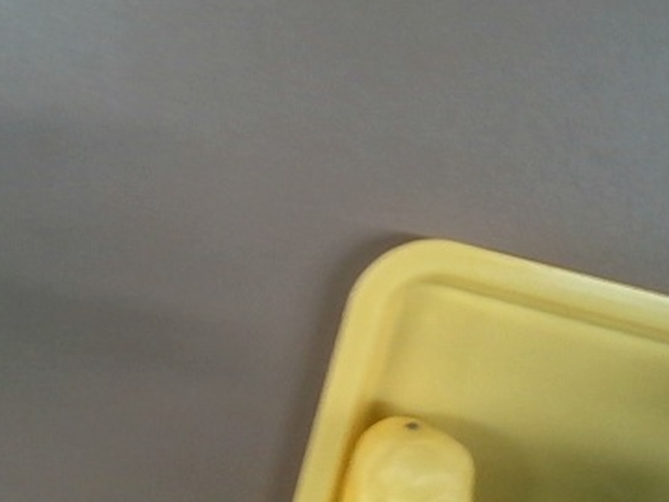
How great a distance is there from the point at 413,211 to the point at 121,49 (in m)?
0.137

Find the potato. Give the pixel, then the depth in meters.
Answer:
[404,501], 0.291 meters

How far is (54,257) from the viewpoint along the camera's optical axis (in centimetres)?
31.2

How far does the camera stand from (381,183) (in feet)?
0.971

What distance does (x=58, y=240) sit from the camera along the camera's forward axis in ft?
1.021

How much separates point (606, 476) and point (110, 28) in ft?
0.918

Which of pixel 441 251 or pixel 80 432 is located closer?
pixel 441 251

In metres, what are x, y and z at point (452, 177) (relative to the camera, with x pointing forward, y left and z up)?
(0.293, -0.045, 0.028)

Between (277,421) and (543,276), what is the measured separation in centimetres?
12.6

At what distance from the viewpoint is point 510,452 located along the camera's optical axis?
0.307 m

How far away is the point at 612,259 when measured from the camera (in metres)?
0.296

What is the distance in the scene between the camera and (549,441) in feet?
1.004

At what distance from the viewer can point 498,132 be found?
0.290 m

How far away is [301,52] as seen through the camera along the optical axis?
0.960 feet

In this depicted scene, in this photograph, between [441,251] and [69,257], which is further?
[69,257]

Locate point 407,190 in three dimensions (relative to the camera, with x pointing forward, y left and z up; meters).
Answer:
(0.295, -0.028, 0.023)

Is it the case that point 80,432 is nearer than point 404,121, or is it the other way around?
point 404,121

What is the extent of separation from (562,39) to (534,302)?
0.099 metres
